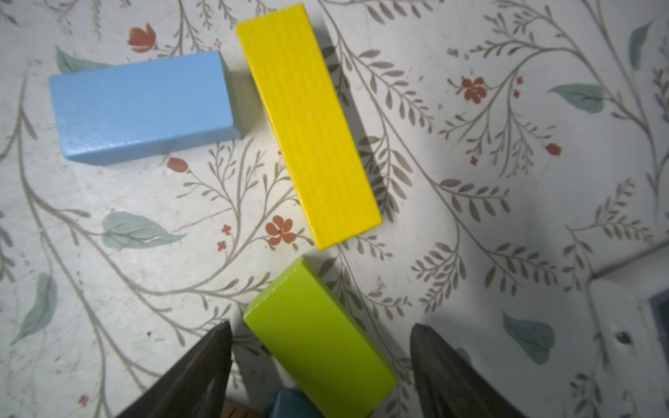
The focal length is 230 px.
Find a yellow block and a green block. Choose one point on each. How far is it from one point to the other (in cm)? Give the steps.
Yellow block: at (289, 70), depth ≈ 9.3 cm
Green block: at (319, 344), depth ≈ 9.2 cm
Offset across the image ≈ 10.1 cm
Depth offset = 9.3 − 9.2 = 0.1 cm
Straight-line distance = √(offset across the image² + depth offset²) = √(10.1² + 0.1²) = 10.1 cm
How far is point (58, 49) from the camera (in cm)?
9.7
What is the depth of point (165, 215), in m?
0.10
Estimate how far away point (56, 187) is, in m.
0.10
